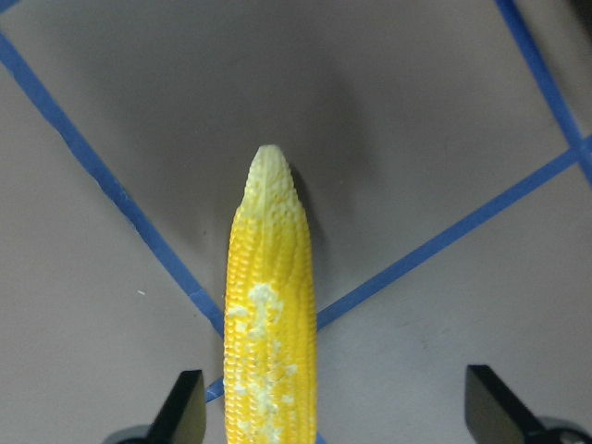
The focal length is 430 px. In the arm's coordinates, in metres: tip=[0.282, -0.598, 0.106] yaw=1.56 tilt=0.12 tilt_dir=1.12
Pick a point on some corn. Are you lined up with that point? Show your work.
Corn: pixel (270, 319)
Where the gripper would land: (309, 313)
Gap right in the picture ≈ -0.021 m
Gap up in the picture ≈ 0.001 m
Picture right, in the arm's axes = (cos(yaw), sin(yaw)) = (cos(1.56), sin(1.56)) = (0.011, 1.000)
Picture up, in the arm's axes = (-sin(yaw), cos(yaw)) = (-1.000, 0.011)
Move = gap right × picture right + gap up × picture up = -0.021 × (0.011, 1.000) + 0.001 × (-1.000, 0.011) = (-0.001, -0.021) m
New position = tip + move = (0.282, -0.598) + (-0.001, -0.021) = (0.281, -0.619) m
Length of the move = √((-0.001)² + (-0.021)²) = 0.021 m
Lined up (within 0.02 m)? 0.021 ≥ 0.02, so no
